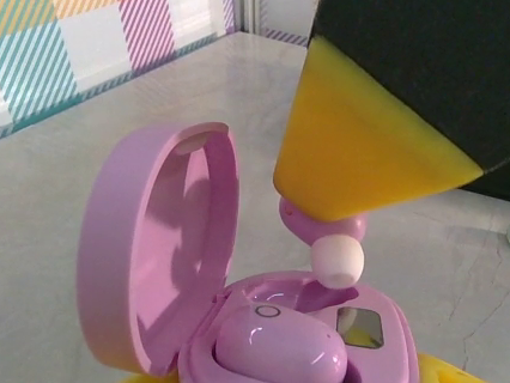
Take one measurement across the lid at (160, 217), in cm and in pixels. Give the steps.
Real size ~ 3.6 cm
Edge pixels: (137, 372), (174, 125)
Apparent size = sqrt((174 - 137)**2 + (372 - 125)**2) = 250 px
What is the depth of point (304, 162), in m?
0.087
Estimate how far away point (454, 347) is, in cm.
28.9
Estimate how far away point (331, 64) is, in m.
0.070
